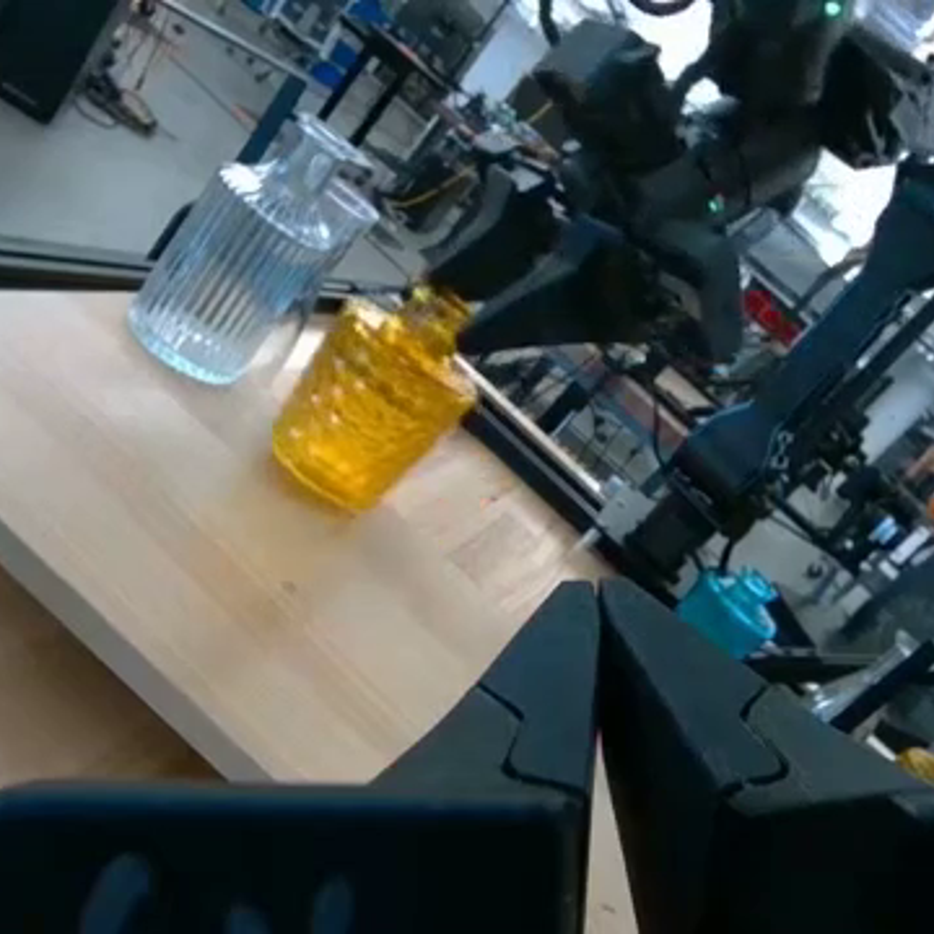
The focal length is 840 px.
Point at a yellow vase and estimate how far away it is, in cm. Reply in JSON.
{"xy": [380, 398], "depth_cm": 36.4}
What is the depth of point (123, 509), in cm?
29.3
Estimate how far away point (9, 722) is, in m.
0.254
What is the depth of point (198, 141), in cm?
422.0
